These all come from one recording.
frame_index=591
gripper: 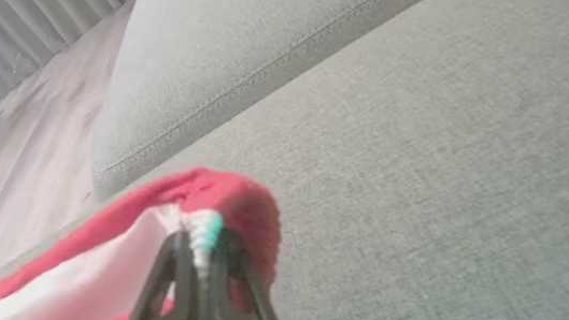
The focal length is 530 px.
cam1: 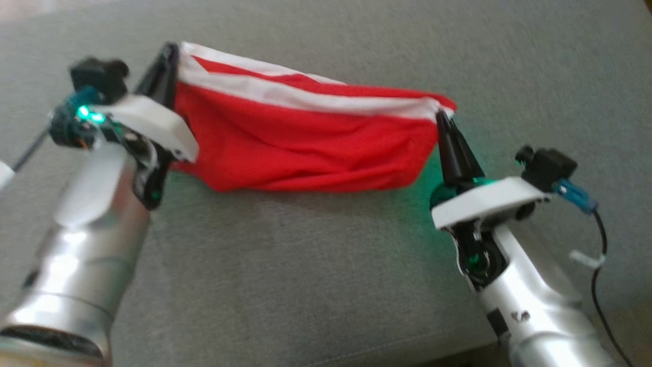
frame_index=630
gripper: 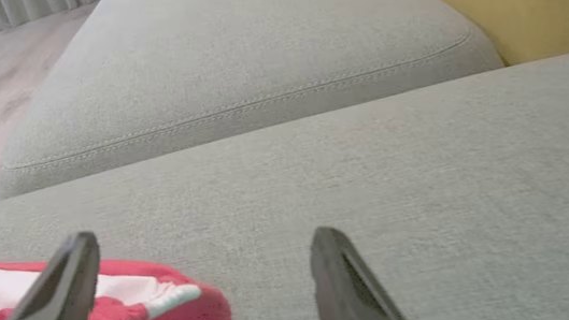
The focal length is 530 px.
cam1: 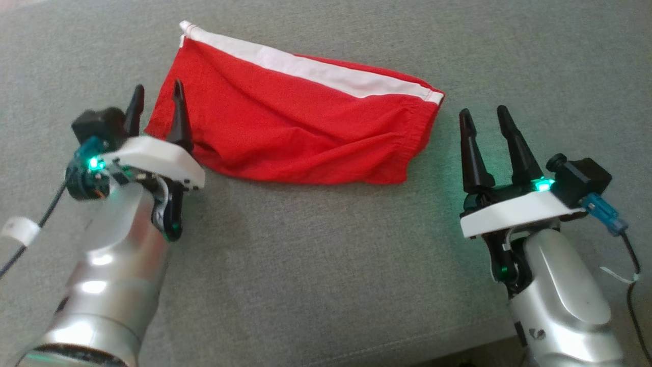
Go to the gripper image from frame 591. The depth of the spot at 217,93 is 20.2 inches.
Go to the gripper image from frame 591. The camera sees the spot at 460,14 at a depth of 11.6 inches.
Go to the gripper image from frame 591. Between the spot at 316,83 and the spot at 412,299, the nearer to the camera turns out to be the spot at 412,299.
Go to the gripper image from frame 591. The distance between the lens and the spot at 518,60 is 9.2 inches.
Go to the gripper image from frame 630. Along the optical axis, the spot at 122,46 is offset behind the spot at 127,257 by 17.3 inches.
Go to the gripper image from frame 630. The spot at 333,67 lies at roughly 21.0 inches from the camera.
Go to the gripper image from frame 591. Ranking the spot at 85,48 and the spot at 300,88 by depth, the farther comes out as the spot at 85,48.
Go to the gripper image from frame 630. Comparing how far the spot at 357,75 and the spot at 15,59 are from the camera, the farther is the spot at 15,59.
